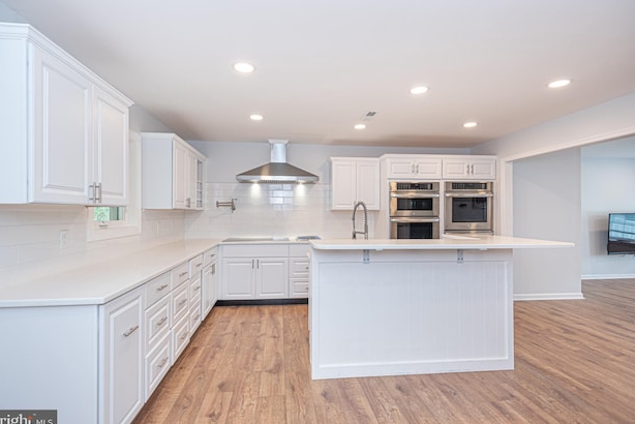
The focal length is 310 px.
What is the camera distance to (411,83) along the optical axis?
98.6 inches

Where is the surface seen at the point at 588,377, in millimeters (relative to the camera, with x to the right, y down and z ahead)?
(2074, 1268, 2337)

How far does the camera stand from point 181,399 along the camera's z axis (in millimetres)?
2061

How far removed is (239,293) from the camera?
4.10 m

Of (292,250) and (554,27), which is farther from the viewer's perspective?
(292,250)

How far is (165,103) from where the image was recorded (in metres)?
3.02

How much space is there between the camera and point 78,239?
221 cm

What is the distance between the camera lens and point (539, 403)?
2021 mm

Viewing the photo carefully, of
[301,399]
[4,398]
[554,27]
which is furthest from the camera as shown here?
[301,399]

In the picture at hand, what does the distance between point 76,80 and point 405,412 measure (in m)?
2.75

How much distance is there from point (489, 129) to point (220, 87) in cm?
335

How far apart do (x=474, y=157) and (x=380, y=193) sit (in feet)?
4.60

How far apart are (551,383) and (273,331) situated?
242cm

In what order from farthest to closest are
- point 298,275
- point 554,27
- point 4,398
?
point 298,275 > point 554,27 > point 4,398

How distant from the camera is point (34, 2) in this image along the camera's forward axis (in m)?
1.55

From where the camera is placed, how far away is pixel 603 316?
12.1 ft

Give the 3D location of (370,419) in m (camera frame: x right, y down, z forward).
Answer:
(0.33, 1.27, 1.87)

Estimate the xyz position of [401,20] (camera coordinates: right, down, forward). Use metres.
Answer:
(0.46, -1.04, 1.66)

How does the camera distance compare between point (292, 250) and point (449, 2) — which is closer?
point (449, 2)

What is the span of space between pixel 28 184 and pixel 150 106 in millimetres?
2005

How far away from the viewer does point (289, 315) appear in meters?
3.77

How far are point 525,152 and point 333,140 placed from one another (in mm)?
2507

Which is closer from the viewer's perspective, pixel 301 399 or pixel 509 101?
pixel 301 399
